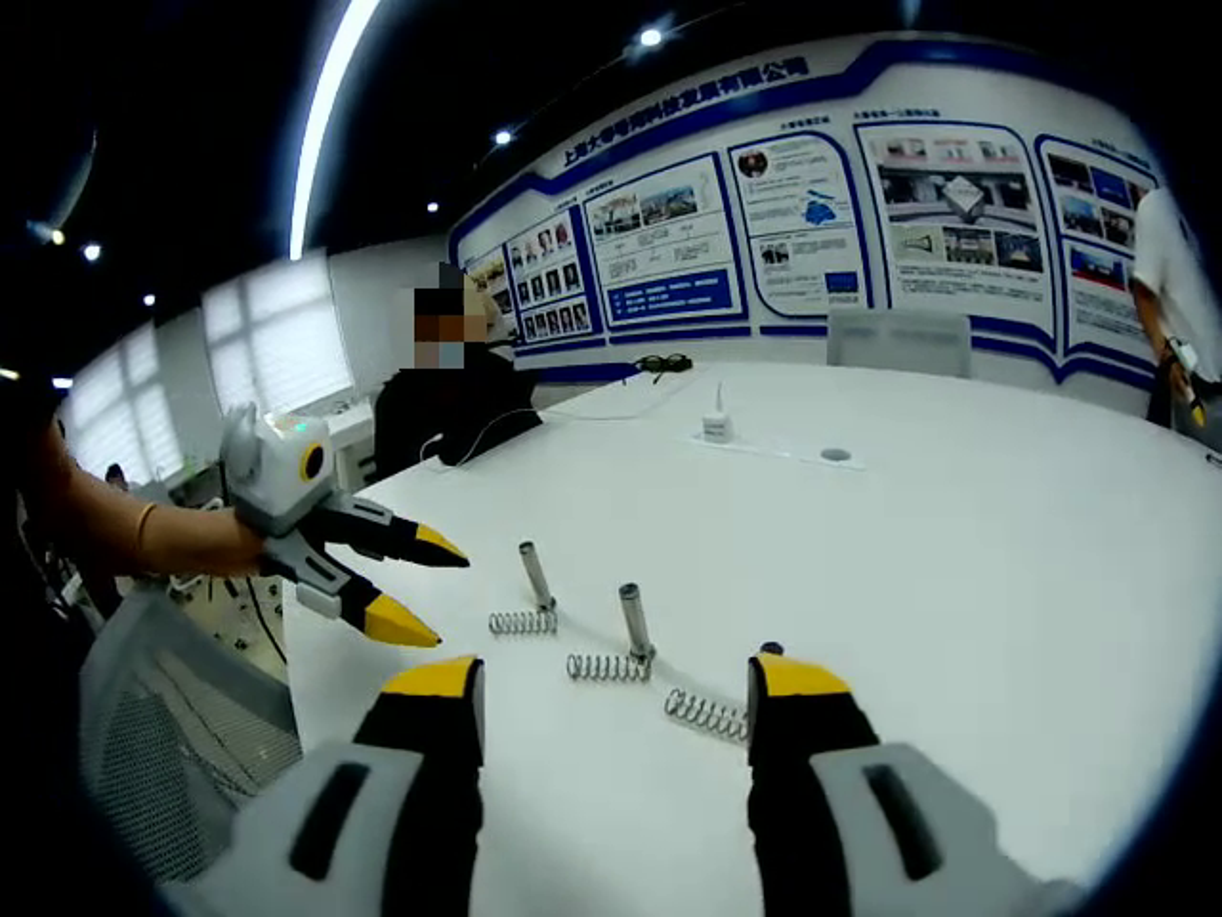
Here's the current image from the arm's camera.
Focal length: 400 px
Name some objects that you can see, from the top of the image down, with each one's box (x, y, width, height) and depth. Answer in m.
1. grey mesh chair: [827, 309, 145, 69], 0.795 m
2. metal cylindrical pin: [519, 541, 37, 70], 0.294 m
3. metal cylindrical pin: [619, 583, 38, 80], 0.232 m
4. metal spring: [489, 611, 69, 25], 0.284 m
5. metal spring: [567, 653, 84, 29], 0.232 m
6. metal spring: [664, 688, 84, 53], 0.181 m

